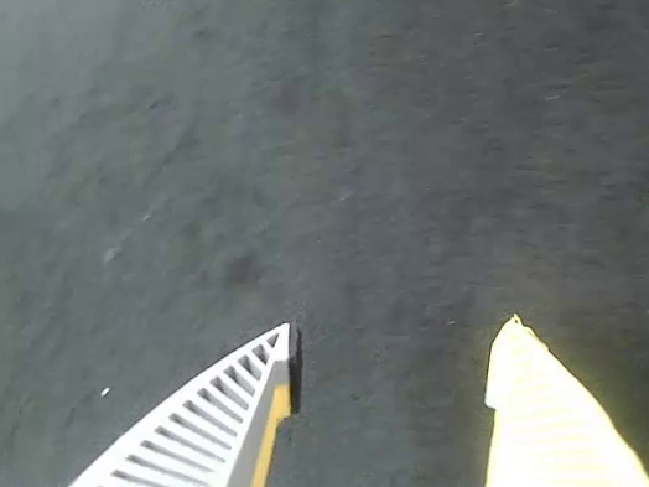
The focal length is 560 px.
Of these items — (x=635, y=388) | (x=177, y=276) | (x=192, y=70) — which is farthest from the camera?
(x=192, y=70)

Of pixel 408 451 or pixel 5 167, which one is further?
pixel 5 167

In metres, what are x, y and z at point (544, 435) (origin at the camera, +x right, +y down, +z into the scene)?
(0.035, 0.031, 0.091)

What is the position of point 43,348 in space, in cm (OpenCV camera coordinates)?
(-10.2, 3.8, 20.5)

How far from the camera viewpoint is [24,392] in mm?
201

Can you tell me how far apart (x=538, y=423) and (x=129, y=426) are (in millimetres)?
137

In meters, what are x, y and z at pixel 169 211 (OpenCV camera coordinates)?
(-0.057, -0.012, 0.208)

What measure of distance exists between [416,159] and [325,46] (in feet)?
0.201

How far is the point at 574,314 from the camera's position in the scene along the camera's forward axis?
0.154 meters

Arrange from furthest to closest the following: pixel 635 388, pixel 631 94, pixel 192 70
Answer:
1. pixel 192 70
2. pixel 631 94
3. pixel 635 388

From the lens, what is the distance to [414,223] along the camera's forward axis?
176mm

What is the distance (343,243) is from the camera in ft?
0.595

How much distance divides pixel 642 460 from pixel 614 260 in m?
0.051

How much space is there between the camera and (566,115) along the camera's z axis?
173 millimetres

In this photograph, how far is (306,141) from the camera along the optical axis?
199 millimetres

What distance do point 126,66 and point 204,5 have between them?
0.137ft

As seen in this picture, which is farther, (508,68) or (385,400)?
(508,68)

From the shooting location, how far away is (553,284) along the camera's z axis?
15.8 centimetres

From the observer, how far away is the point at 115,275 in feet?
0.675

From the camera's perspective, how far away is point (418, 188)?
18.0 cm

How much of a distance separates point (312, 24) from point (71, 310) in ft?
0.460

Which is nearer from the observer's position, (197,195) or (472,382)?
(472,382)

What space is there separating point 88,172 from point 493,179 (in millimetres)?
156
